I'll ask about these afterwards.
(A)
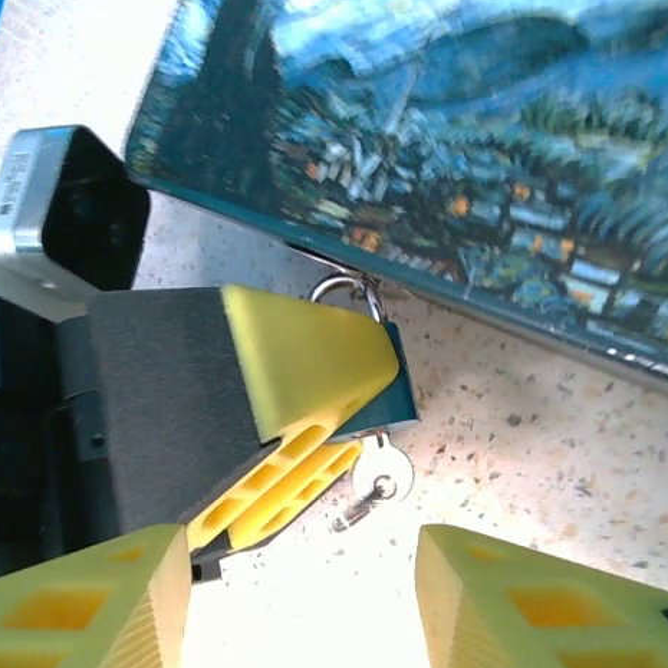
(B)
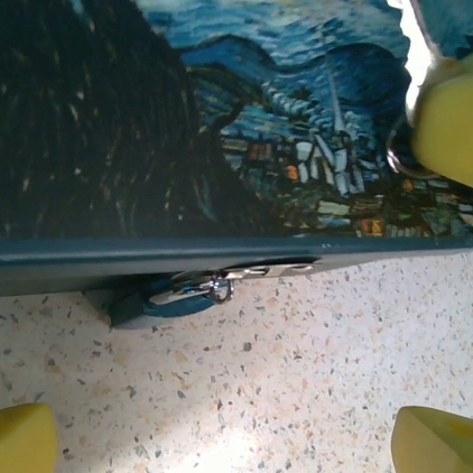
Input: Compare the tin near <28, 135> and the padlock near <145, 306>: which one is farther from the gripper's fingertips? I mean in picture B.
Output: The tin
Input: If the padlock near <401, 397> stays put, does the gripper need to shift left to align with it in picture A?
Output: Nope
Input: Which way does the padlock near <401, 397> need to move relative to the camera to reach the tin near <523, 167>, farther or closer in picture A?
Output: Closer
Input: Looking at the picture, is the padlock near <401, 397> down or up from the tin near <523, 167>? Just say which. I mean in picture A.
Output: Down
